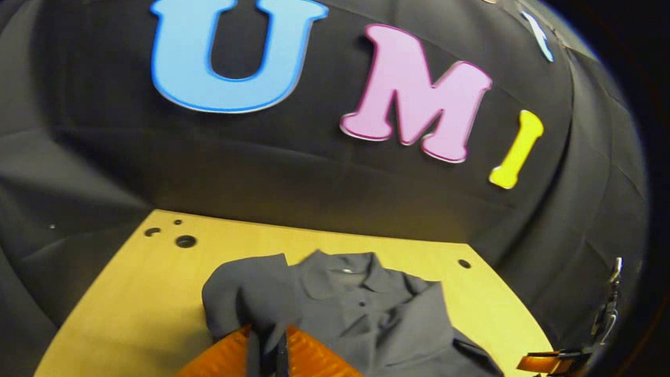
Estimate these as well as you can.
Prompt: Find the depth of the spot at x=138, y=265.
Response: 0.37 metres

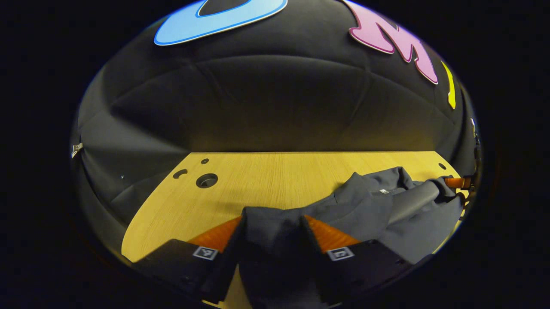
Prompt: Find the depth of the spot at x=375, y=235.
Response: 0.13 metres

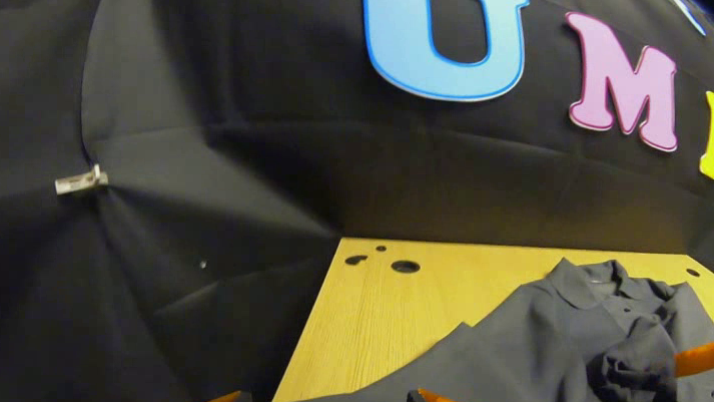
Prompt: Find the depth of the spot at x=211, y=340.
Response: 0.52 metres

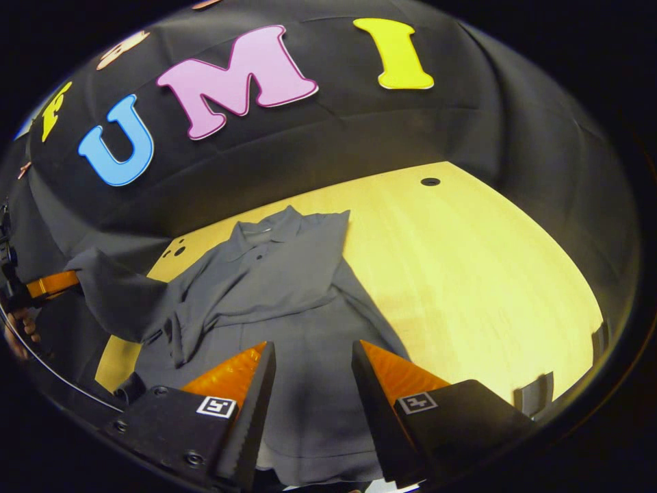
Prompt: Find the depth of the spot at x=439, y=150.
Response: 0.58 metres

